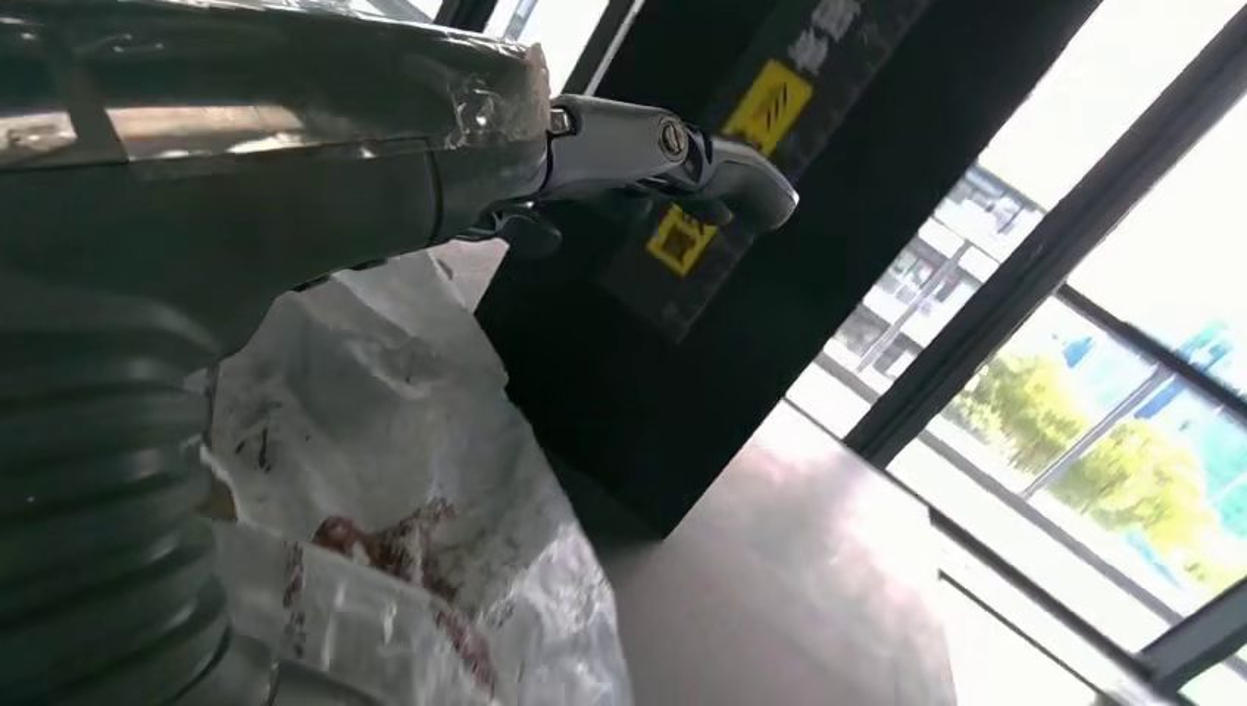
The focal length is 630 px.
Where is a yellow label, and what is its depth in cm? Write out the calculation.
Pixel: (781, 91)
Edge pixels: (747, 94), (792, 124)
Span in the image = sqrt((792 - 747)**2 + (124 - 94)**2) = 54 px
Actual span ~ 2.0 cm
Distance from the camera = focal length * actual span / span in the image = 630 * 2.0 / 54 = 23.3 cm
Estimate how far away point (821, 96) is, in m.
0.22
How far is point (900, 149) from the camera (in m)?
0.22
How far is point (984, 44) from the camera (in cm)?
20.2
